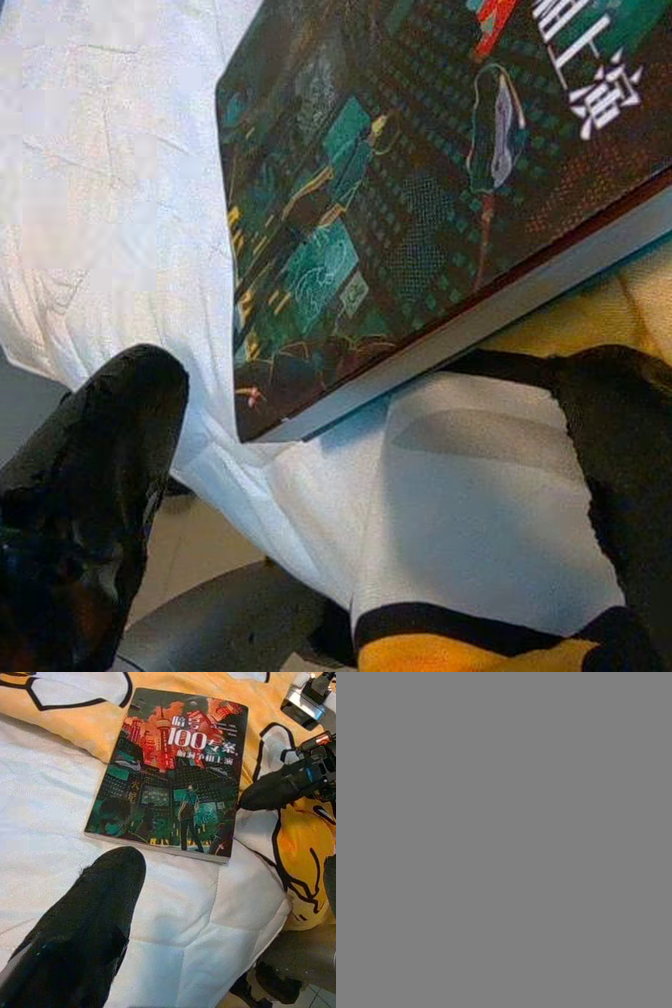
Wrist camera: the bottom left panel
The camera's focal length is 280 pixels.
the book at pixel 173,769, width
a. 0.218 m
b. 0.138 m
b
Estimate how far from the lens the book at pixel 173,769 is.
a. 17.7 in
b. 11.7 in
b
